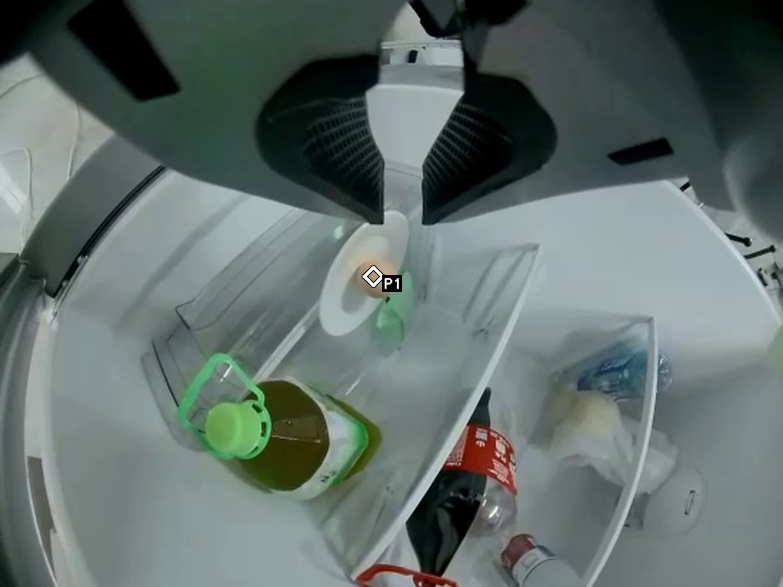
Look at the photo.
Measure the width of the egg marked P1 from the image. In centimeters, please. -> 4.5 cm
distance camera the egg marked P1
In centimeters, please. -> 21.5 cm
